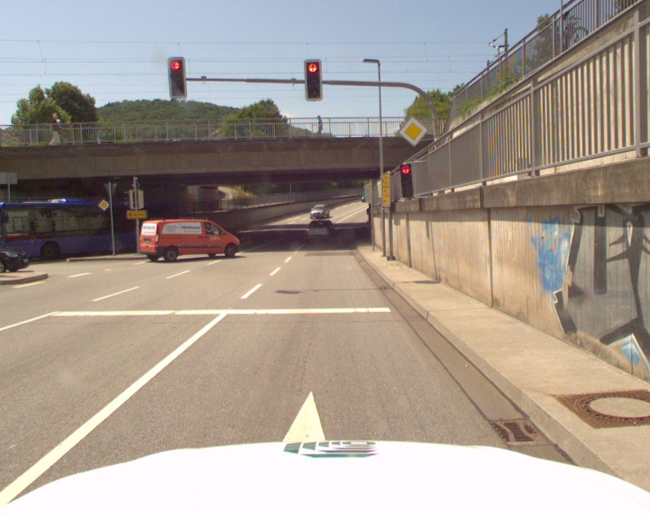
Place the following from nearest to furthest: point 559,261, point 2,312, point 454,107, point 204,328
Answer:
point 559,261 < point 204,328 < point 2,312 < point 454,107

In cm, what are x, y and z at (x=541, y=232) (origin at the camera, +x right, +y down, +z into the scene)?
(268, -31, 694)

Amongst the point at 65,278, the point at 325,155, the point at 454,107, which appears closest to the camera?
the point at 65,278

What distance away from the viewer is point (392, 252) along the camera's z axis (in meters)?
22.0

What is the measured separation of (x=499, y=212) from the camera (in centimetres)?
862

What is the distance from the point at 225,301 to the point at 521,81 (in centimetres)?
714

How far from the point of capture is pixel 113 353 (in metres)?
7.05

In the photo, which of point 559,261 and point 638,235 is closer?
point 638,235

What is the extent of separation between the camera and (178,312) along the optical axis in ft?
34.4

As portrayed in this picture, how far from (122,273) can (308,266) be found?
22.1 feet

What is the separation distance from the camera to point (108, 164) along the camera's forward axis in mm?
34294

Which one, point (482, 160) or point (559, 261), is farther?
point (482, 160)

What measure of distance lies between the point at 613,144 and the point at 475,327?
3.09 meters

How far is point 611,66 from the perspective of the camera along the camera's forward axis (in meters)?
5.13

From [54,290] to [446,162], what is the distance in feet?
35.0

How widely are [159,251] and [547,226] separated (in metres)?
20.9

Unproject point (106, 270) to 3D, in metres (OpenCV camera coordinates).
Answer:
(-8.45, 0.48, 21.70)

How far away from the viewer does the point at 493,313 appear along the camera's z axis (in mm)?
8522

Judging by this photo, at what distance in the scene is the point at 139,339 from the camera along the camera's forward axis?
310 inches

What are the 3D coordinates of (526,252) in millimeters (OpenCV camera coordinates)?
(2703, -69, 7573)

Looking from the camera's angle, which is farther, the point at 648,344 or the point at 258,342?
the point at 258,342

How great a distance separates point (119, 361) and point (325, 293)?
6749 millimetres

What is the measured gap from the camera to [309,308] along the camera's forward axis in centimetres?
1060
